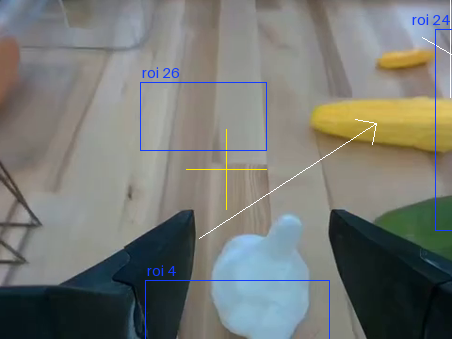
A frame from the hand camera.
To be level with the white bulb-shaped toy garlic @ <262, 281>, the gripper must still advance 28 millimeters.
